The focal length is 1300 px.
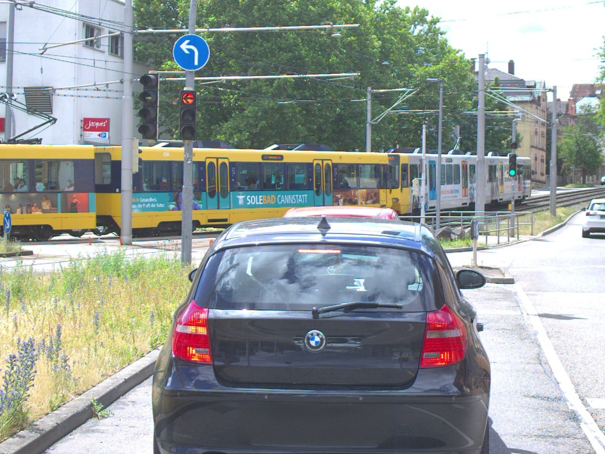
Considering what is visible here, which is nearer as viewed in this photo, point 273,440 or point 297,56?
point 273,440

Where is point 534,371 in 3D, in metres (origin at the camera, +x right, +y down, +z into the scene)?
(2.15, 1.32, 12.02)

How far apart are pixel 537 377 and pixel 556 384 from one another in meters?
0.42

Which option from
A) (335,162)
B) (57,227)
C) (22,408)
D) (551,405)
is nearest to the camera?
(22,408)

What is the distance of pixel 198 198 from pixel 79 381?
1595 inches

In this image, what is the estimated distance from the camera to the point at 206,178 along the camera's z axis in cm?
5080

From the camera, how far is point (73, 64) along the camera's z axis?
232ft

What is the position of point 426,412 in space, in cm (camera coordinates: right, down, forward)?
(57, 84, 596)

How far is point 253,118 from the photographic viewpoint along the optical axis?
74676 mm

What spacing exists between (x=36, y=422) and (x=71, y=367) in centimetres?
141

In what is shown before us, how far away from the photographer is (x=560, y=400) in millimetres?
10359

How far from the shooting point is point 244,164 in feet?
172

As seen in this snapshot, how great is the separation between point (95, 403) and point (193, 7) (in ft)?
227

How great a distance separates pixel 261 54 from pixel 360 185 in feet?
58.2

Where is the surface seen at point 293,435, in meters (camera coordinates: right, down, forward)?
(-0.04, 0.96, 6.00)

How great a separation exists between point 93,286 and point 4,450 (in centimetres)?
927

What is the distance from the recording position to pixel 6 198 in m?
44.6

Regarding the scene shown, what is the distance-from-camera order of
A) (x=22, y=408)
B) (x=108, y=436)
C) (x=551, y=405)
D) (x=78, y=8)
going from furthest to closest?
(x=78, y=8)
(x=551, y=405)
(x=108, y=436)
(x=22, y=408)

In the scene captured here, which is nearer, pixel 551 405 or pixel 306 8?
pixel 551 405

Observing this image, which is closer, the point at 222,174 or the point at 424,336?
the point at 424,336

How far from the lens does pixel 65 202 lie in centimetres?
4570

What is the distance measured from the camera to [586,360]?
507 inches

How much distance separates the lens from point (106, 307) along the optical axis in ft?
44.6
